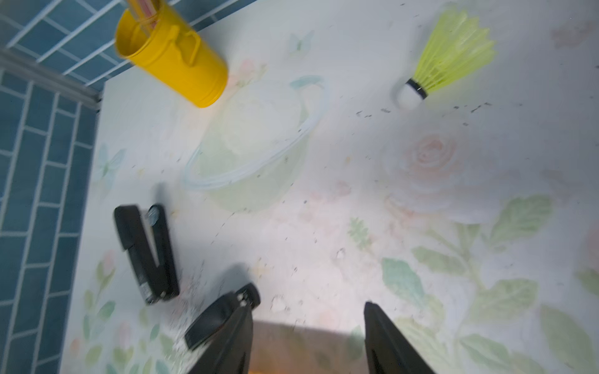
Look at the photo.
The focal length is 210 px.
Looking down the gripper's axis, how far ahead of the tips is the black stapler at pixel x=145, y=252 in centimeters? 17.9
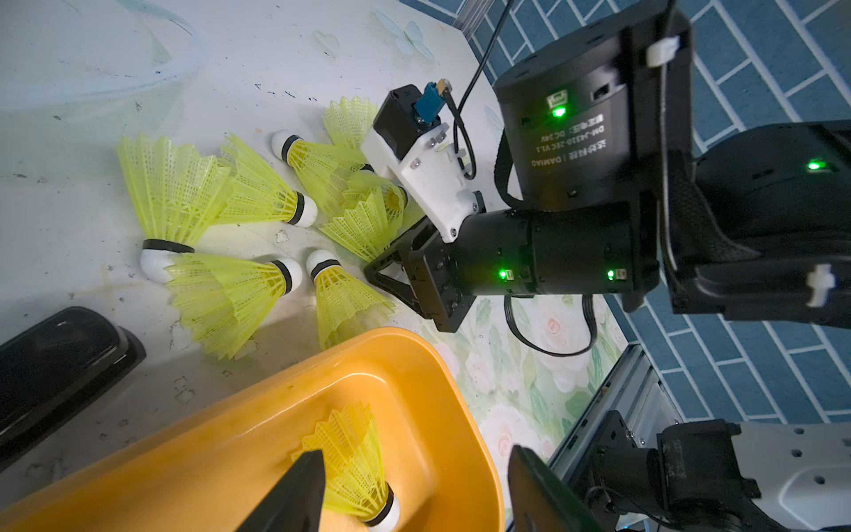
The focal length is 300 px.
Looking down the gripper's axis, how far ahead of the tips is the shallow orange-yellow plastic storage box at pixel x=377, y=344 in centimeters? 11.1
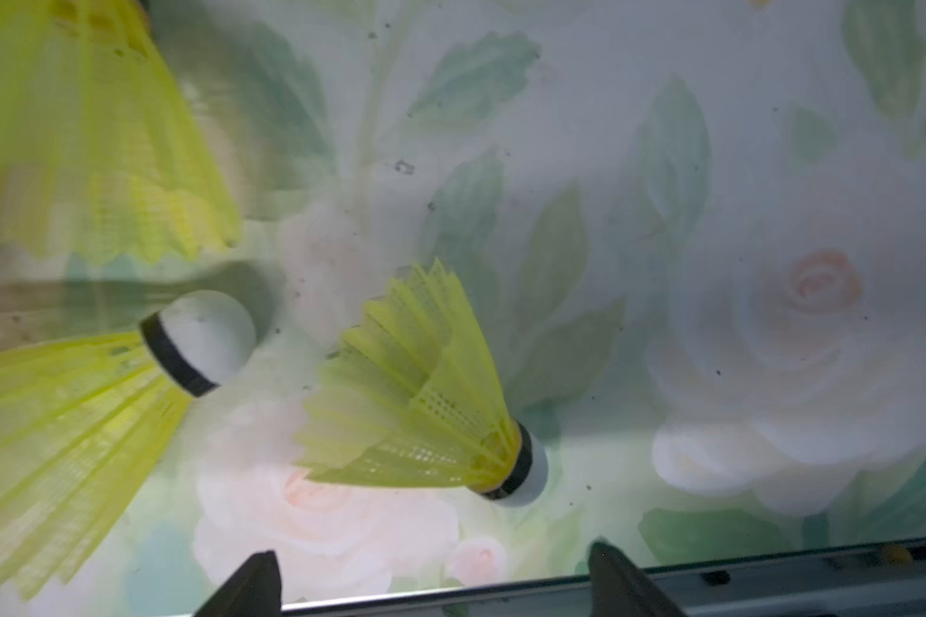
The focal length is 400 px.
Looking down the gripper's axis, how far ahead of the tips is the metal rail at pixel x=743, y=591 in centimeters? 4.5
